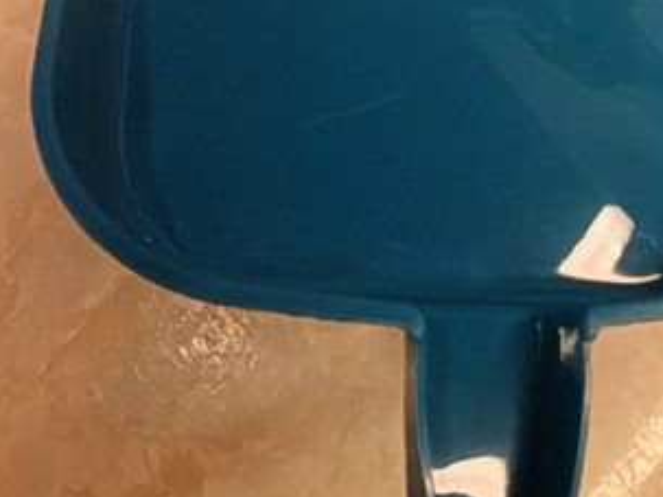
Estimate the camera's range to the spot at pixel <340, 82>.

11.4 cm

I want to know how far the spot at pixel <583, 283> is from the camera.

10.9 cm

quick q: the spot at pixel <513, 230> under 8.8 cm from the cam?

no

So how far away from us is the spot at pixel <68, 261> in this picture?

26.1 cm

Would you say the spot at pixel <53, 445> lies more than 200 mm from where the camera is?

yes

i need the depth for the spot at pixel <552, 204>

11.3 cm

